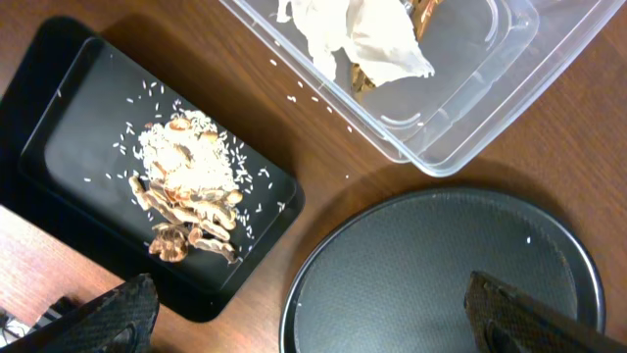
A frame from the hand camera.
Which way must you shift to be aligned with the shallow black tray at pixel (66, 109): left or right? Left
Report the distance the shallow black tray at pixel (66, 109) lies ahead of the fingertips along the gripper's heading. 242mm
